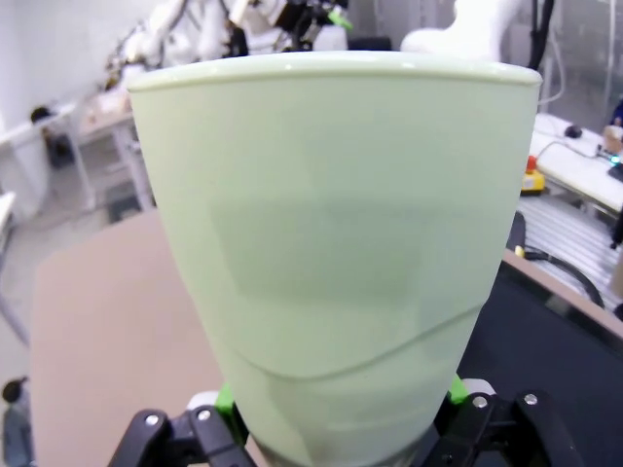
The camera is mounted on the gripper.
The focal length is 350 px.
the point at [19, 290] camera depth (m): 1.79
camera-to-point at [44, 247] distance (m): 2.19
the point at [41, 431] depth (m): 0.24
